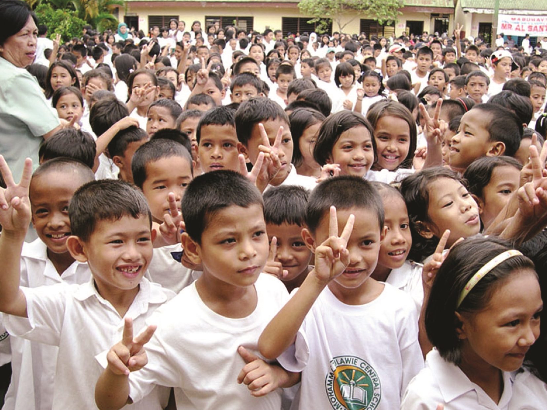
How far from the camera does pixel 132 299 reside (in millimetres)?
2031

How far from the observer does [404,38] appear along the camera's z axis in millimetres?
20972

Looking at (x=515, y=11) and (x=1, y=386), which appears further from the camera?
(x=515, y=11)

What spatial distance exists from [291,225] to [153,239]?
58 cm

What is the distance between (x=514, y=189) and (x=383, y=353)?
3.93 feet

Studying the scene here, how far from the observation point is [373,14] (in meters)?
26.7

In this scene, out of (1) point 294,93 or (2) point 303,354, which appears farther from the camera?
(1) point 294,93

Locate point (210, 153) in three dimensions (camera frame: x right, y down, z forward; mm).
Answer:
(-344, -279, 3257)

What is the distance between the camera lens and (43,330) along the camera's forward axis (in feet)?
6.25

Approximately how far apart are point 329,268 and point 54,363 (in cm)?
117

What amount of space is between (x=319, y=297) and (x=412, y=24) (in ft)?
98.4

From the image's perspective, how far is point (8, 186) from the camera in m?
1.79

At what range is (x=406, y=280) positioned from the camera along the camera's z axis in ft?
7.64

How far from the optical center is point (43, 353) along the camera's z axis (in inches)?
86.3

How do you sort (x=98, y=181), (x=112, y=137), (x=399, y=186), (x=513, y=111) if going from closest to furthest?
1. (x=98, y=181)
2. (x=399, y=186)
3. (x=112, y=137)
4. (x=513, y=111)

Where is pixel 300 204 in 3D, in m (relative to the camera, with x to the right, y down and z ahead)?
(0.11, 0.00, 2.48)

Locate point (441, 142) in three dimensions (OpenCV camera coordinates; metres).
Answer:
(1.04, -0.39, 3.73)

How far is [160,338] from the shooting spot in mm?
1779

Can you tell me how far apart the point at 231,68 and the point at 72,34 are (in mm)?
10296

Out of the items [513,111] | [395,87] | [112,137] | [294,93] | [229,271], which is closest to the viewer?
[229,271]

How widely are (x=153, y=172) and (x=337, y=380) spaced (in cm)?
133

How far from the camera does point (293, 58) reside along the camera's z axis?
11604 mm
